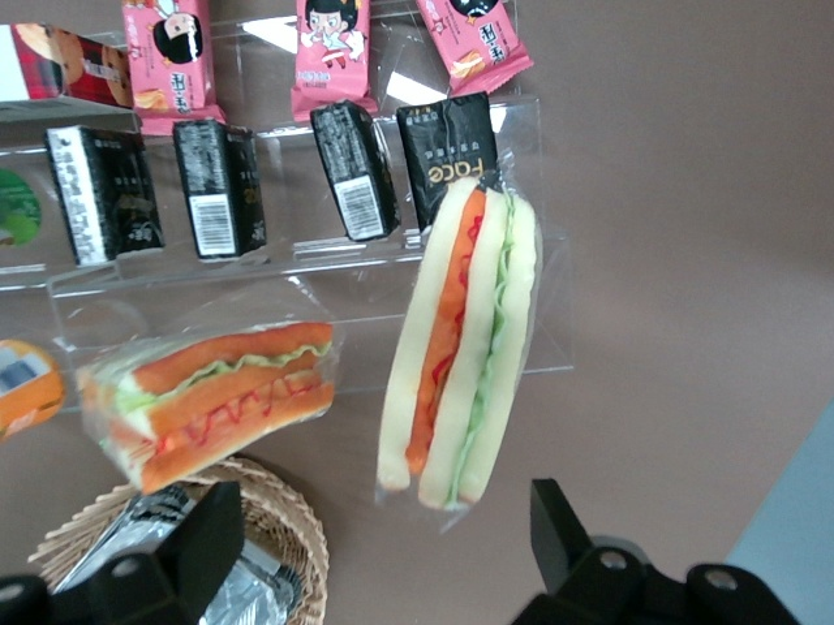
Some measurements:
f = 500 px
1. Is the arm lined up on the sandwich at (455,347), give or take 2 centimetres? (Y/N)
N
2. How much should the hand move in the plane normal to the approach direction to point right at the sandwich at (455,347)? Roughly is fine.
The gripper should go 2 centimetres right and 3 centimetres up.
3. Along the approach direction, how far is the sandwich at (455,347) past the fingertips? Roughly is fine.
Close to 6 centimetres.
